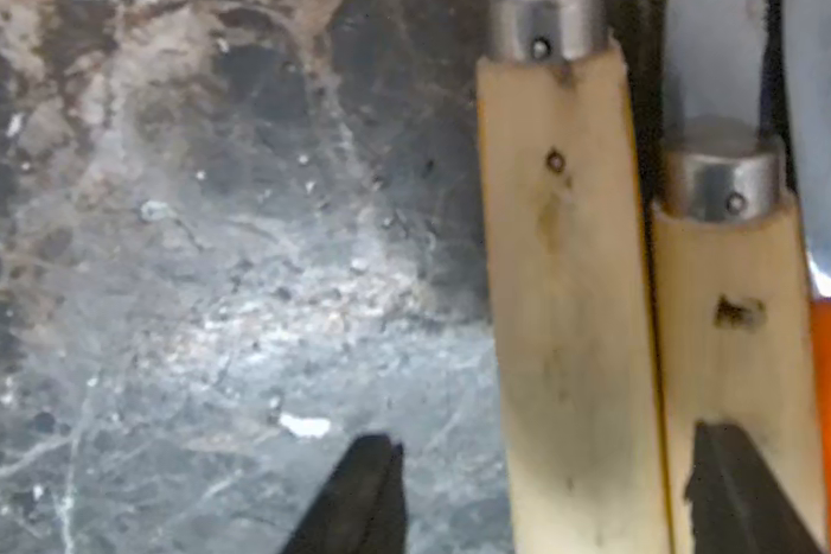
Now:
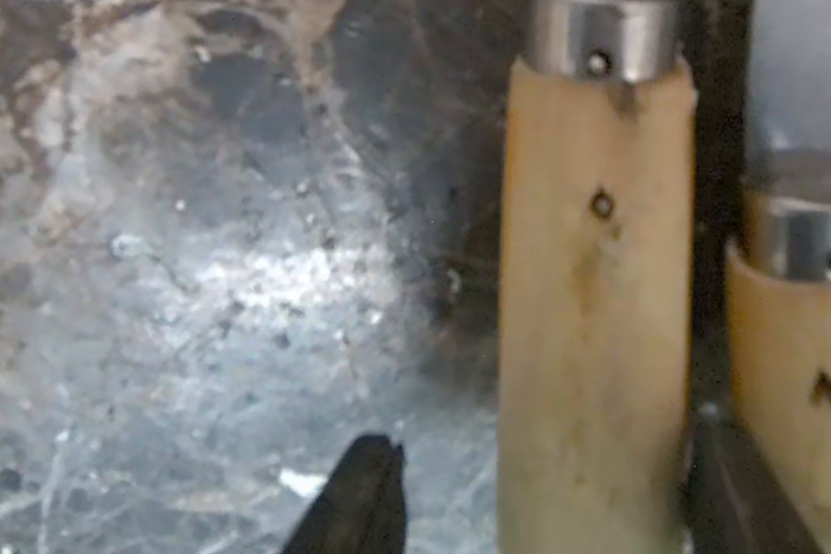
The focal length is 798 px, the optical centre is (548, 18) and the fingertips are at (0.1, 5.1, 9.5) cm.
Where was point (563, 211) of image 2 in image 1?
[525, 170]
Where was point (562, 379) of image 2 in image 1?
[539, 311]
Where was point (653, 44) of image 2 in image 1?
[585, 29]
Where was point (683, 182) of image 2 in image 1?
[622, 144]
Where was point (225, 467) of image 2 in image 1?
[232, 411]
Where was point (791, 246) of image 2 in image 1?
[698, 193]
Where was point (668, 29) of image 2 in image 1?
[597, 16]
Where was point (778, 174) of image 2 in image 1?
[689, 137]
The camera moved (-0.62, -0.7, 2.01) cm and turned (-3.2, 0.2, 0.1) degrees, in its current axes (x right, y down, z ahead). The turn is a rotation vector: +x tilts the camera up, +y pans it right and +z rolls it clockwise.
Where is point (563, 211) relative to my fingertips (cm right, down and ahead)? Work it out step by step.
Same point in image 1: (525, 170)
Lens distortion: small
Corrected for the turn = (525, 170) rotated by (3.2, -0.2, -0.1) degrees = (523, 124)
Disparity in y = 124 - 211 = -87 px
Pixels from centre = 124 - 18 = 106 px
Depth = (focal length × move down - pixels from centre × move ahead) / disparity = (798 × (-0.7) - 106 × 2.01) / (-87) = (-558.6 - 213.06) / (-87) = -771.66 / (-87) = 8.9 cm
Right of the camera = (x - centre x) × depth / focal length = (563 - 548) × 8.9 / 798 = 0.2 cm
Down from the camera = (y - centre y) × depth / focal length = (211 - 18) × 8.9 / 798 = 2.2 cm
Offset = (right, down, depth) - fingertips = (0.2, 2.2, 8.9) - (0.1, 5.1, 9.5) = (0.1, -2.9, -0.6) cm
Would the fingertips close on that exact spot? no
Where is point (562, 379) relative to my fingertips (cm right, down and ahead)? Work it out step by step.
Same point in image 1: (539, 311)
Lens distortion: small
Corrected for the turn = (539, 311) rotated by (3.2, -0.2, -0.1) degrees = (537, 261)
Disparity in y = 261 - 379 = -118 px
Pixels from centre = 261 - 18 = 243 px
Depth = (focal length × move down - pixels from centre × move ahead) / disparity = (798 × (-0.7) - 243 × 2.01) / (-118) = (-558.6 - 488.43) / (-118) = -1047.03 / (-118) = 8.9 cm
Right of the camera ≈ 0.2 cm
Down from the camera ≈ 3.8 cm
Offset = (right, down, depth) - fingertips = (0.2, 3.8, 8.9) - (0.1, 5.1, 9.5) = (0.1, -1.3, -0.6) cm
Would the fingertips close on that exact spot? maybe
